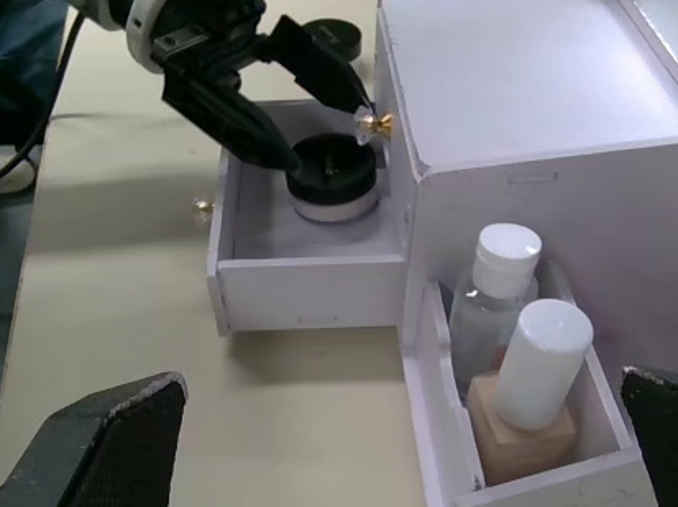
**Width of the compact near (332, 173) please. I need it in m.**
0.052m

**closer one? the compact near (332, 173) / the open drawer near (306, 264)**
the open drawer

